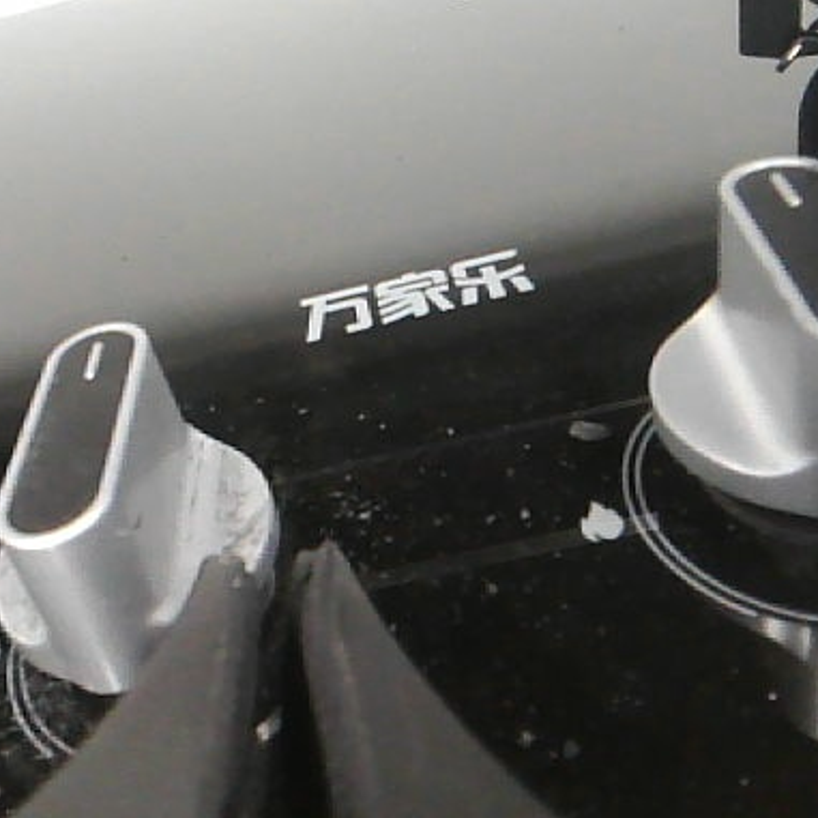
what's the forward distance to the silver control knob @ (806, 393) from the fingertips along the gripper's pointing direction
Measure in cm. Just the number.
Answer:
2.2
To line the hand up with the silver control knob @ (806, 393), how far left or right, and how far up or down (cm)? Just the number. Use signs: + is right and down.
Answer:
+6.6, -1.8
